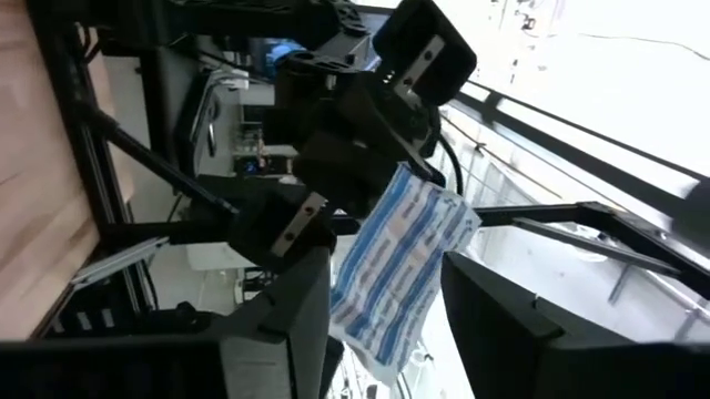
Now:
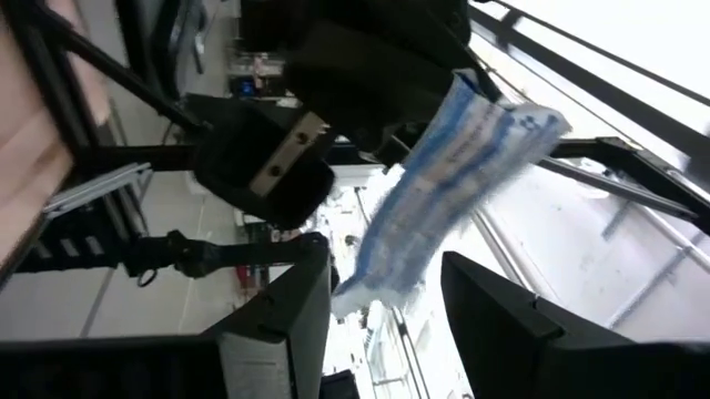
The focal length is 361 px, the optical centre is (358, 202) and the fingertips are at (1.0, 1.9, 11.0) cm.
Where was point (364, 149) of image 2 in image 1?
[355, 216]
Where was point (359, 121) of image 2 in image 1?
[351, 198]
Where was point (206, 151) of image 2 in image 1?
[240, 223]
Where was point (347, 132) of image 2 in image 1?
[344, 206]
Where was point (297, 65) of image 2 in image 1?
[304, 161]
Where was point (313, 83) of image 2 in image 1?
[315, 172]
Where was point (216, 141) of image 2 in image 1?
[247, 215]
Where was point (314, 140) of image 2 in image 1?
[317, 211]
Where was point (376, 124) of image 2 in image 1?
[364, 200]
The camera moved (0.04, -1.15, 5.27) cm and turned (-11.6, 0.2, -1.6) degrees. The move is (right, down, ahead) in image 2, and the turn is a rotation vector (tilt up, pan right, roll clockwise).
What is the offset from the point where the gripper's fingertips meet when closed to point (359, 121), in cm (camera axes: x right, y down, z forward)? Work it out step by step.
Same point in image 1: (351, 198)
Lens distortion: small
Corrected for the turn = (351, 198) rotated by (11.6, -0.2, 1.6) degrees = (351, 124)
Shift in x = 351 − 359 = -8 px, too small to triangulate
Depth ≈ 15.2 cm
Right of the camera = (x − centre x) × depth / focal length = (359 − 358) × 15.2 / 361 = 0.0 cm
Down from the camera = (y − centre y) × depth / focal length = (121 − 202) × 15.2 / 361 = -3.4 cm
Offset = (right, down, depth) − fingertips = (0.0, -3.4, 15.2) − (1.0, 1.9, 11.0) = (-1.0, -5.3, 4.2) cm
Between the fingers? no
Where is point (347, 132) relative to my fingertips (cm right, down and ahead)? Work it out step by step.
Same point in image 1: (344, 206)
Lens distortion: small
Corrected for the turn = (344, 206) rotated by (11.6, -0.2, 1.6) degrees = (343, 132)
Shift in x = 343 − 347 = -4 px, too small to triangulate
Depth ≈ 15.6 cm
Right of the camera = (x − centre x) × depth / focal length = (347 − 358) × 15.6 / 361 = -0.5 cm
Down from the camera = (y − centre y) × depth / focal length = (132 − 202) × 15.6 / 361 = -3.0 cm
Offset = (right, down, depth) − fingertips = (-0.5, -3.0, 15.6) − (1.0, 1.9, 11.0) = (-1.5, -4.9, 4.6) cm
Between the fingers? no
